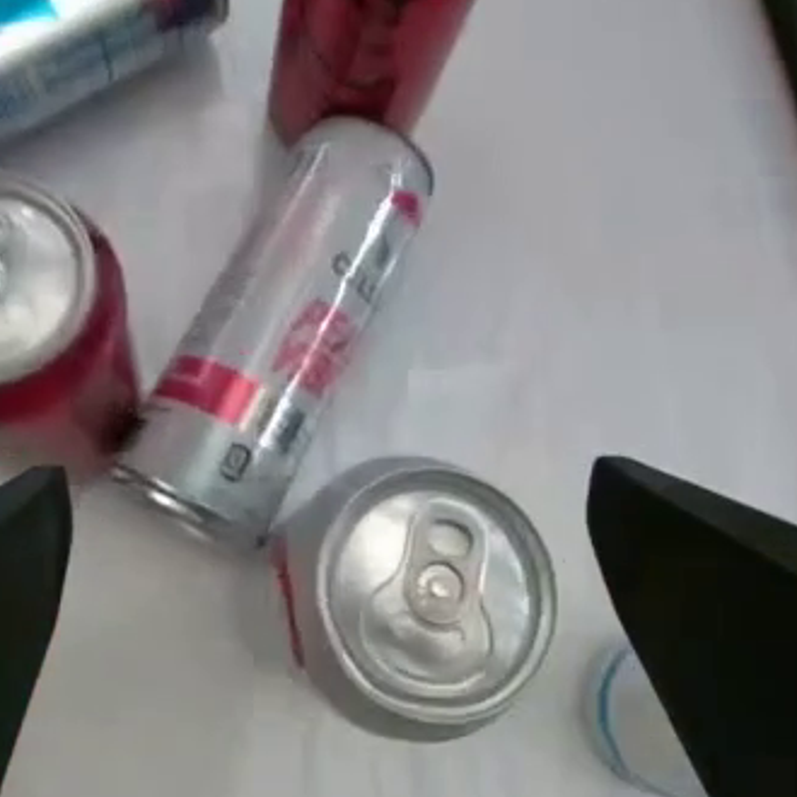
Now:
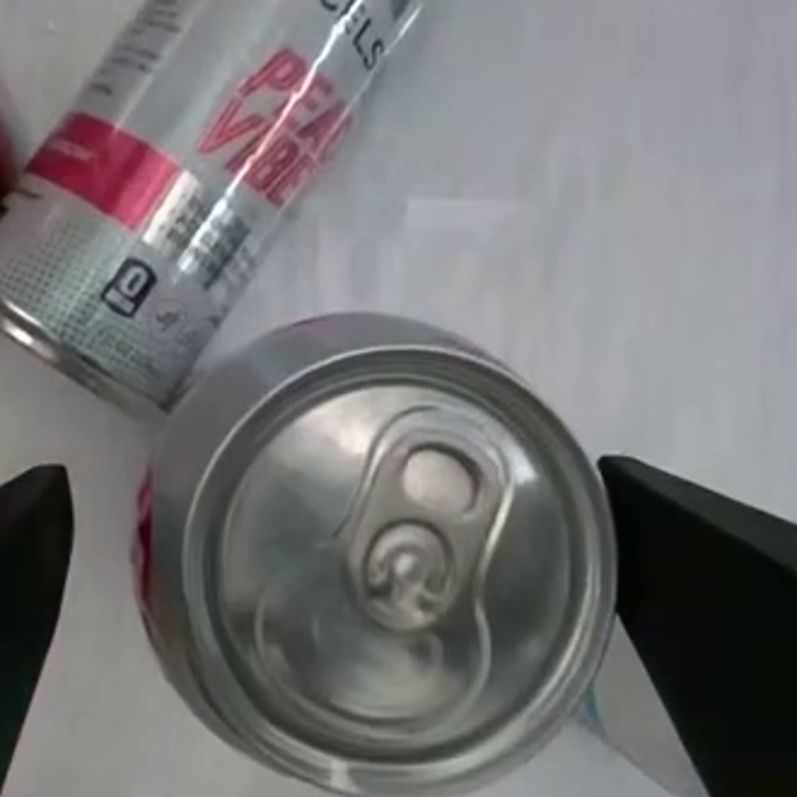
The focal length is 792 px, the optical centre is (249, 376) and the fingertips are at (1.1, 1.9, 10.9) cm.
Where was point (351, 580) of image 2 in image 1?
[408, 597]
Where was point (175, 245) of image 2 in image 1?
[259, 431]
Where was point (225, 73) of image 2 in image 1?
[277, 320]
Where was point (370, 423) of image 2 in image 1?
[407, 511]
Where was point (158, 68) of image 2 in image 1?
[232, 322]
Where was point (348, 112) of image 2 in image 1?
[359, 330]
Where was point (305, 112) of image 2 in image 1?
[333, 335]
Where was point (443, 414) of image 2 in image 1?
[446, 503]
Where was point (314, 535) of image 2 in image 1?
[384, 575]
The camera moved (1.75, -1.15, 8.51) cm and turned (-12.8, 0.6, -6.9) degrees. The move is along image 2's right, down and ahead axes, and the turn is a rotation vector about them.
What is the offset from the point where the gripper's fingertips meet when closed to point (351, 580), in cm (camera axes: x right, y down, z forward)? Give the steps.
Same point in image 1: (408, 597)
Lens distortion: small
Corrected for the turn = (408, 597) rotated by (12.8, -0.6, 6.9) degrees = (377, 431)
Parallax in y = 431 - 580 = -149 px
Pixels from centre = 431 - 376 = 55 px
Depth = (focal length × move down - pixels from centre × move ahead) / parallax = (792 × (-1.15) - 55 × 8.51) / (-149) = (-910.8 - 468.05) / (-149) = -1378.85 / (-149) = 9.3 cm
Right of the camera = (x - centre x) × depth / focal length = (351 - 249) × 9.3 / 792 = 1.2 cm
Down from the camera = (y - centre y) × depth / focal length = (580 - 376) × 9.3 / 792 = 2.4 cm
From the fingertips = (right, down, depth) - fingertips = (1.2, 2.4, 9.3) - (1.1, 1.9, 10.9) = (0.1, 0.5, -1.6) cm
Between the fingers? yes
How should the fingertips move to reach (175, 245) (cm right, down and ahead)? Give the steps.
Same point in image 1: (259, 431)
Lens distortion: small
Corrected for the turn = (259, 431) rotated by (12.8, -0.6, 6.9) degrees = (255, 254)
Parallax in x = 255 - 175 = 80 px
Pixels from centre = 255 - 249 = 6 px
Depth = (focal length × move right - pixels from centre × move ahead) / parallax = (792 × 1.75 - 6 × 8.51) / 80 = (1386 - 51.06) / 80 = 1334.94 / 80 = 16.7 cm
Right of the camera = (x - centre x) × depth / focal length = (175 - 249) × 16.7 / 792 = -1.6 cm
Down from the camera = (y - centre y) × depth / focal length = (245 - 376) × 16.7 / 792 = -2.8 cm
From the fingertips = (right, down, depth) - fingertips = (-1.6, -2.8, 16.7) - (1.1, 1.9, 10.9) = (-2.7, -4.7, 5.8) cm
Between the fingers? no
